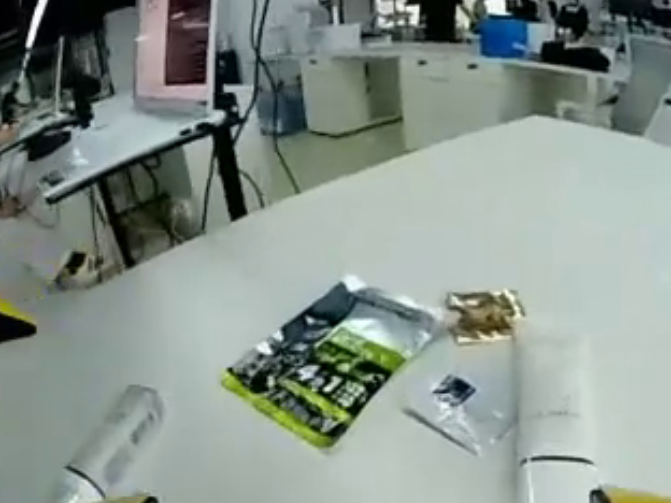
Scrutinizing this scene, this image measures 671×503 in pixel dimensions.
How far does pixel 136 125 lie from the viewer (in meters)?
0.660

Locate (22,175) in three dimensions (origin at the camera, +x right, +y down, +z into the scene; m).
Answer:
(-1.206, -0.325, 1.436)

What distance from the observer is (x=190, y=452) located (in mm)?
269

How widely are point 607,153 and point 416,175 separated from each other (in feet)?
1.271

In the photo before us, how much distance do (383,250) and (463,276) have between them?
9.5 cm

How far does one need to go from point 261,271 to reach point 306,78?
3485mm

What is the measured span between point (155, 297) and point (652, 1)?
5596 mm

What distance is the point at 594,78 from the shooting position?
6.768ft

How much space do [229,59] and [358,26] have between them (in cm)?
137.9

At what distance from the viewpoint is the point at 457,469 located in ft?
0.768

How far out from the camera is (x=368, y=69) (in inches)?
143.32

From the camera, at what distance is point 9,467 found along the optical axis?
0.852ft

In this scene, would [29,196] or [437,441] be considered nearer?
[437,441]

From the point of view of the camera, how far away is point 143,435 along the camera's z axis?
0.891ft

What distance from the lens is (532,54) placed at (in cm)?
239.6

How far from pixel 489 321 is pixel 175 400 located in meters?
0.253

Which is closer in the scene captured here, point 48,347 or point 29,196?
point 48,347

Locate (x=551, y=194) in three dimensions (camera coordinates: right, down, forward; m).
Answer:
(0.292, -0.084, 0.569)

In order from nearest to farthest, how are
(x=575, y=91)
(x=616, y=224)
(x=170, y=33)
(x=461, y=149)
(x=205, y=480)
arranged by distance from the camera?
(x=205, y=480) → (x=616, y=224) → (x=170, y=33) → (x=461, y=149) → (x=575, y=91)

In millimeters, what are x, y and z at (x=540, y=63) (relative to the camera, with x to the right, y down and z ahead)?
(1085, -1058, 2152)

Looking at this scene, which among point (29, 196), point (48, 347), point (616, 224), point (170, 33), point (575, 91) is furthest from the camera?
point (575, 91)

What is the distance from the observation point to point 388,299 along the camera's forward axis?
0.389m

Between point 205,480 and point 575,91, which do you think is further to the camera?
point 575,91
